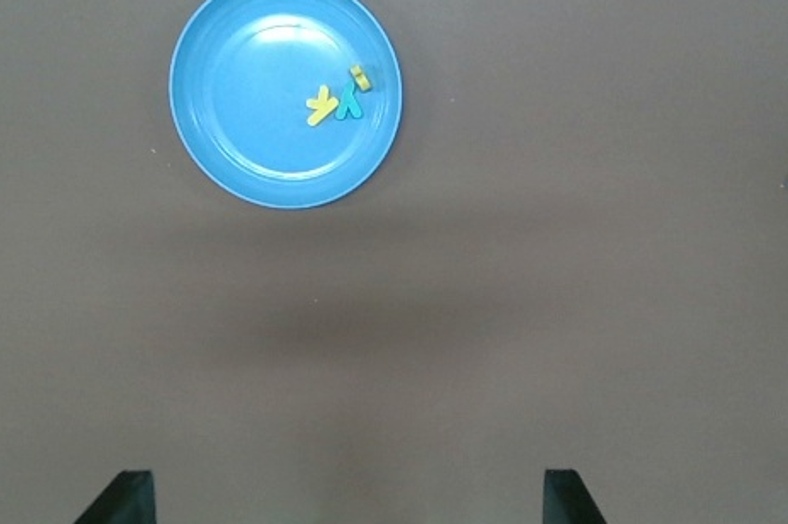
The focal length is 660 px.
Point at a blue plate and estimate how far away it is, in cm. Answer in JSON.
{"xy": [276, 36], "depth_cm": 56.8}
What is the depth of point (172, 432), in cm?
67.0
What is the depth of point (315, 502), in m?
0.697
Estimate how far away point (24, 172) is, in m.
0.596
